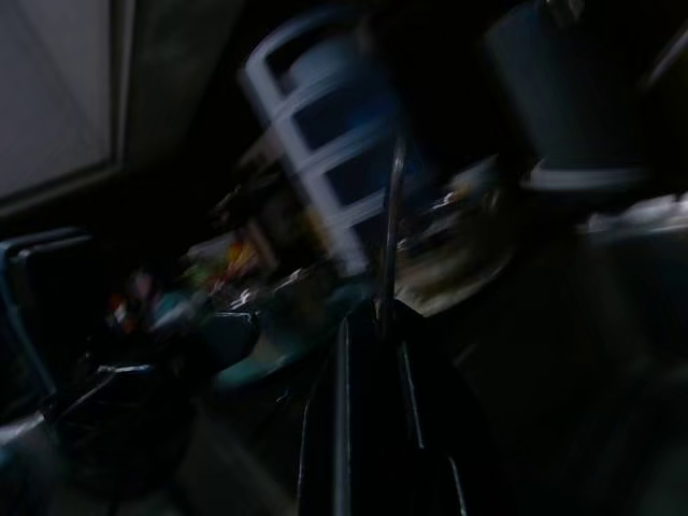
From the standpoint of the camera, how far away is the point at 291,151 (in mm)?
763

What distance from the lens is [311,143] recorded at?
0.741 meters

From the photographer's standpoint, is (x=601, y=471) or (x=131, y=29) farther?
(x=131, y=29)

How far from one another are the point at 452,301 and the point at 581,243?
7.93 inches

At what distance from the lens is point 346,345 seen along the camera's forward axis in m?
0.085

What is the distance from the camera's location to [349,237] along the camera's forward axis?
761mm

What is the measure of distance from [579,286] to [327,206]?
420 mm

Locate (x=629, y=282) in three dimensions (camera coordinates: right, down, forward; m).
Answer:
(0.320, 0.036, 0.478)

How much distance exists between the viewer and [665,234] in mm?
456

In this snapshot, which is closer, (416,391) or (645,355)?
(416,391)

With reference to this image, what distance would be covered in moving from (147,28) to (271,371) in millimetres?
879

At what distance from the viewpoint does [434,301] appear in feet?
1.496

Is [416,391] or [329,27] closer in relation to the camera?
[416,391]

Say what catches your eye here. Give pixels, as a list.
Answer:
- fork handle [389, 221]

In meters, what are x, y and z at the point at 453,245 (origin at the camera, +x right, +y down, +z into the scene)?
(0.115, -0.005, 0.450)

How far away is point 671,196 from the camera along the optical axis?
1.573ft

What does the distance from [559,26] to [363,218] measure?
1.276 feet

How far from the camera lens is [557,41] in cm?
48.2
